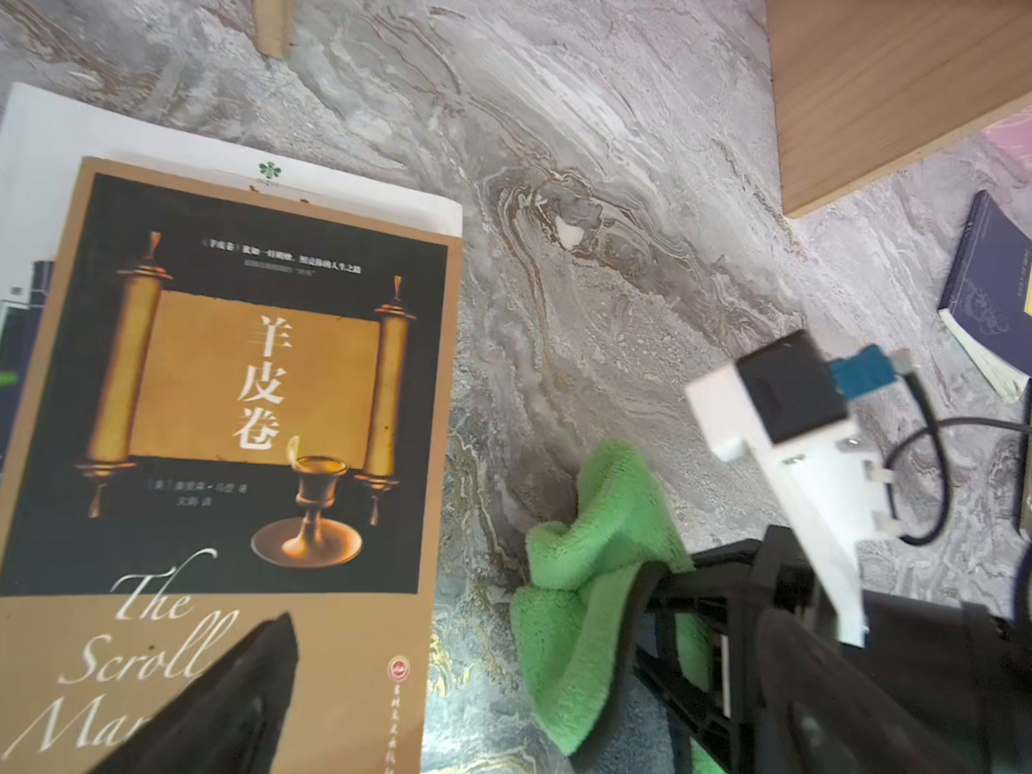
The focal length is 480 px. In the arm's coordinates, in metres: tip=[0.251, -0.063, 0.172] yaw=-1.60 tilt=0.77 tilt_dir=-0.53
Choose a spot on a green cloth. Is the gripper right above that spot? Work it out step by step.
Green cloth: pixel (587, 557)
Where the gripper would land: (407, 547)
Gap right in the image ≈ 0.068 m
Gap up in the image ≈ -0.004 m
Image right, in the arm's axes = (cos(yaw), sin(yaw)) = (cos(-1.60), sin(-1.60)) = (-0.029, -1.000)
Image up, in the arm's axes = (-sin(yaw), cos(yaw)) = (1.000, -0.029)
Move = gap right × image right + gap up × image up = 0.068 × (-0.029, -1.000) + (-0.004) × (1.000, -0.029) = (-0.006, -0.068) m
Goal = tip + move = (0.251, -0.063) + (-0.006, -0.068) = (0.245, -0.131) m
Distance to move = √((-0.006)² + (-0.068)²) = 0.068 m
Lined up (within 0.02 m)? 0.068 ≥ 0.02, so no
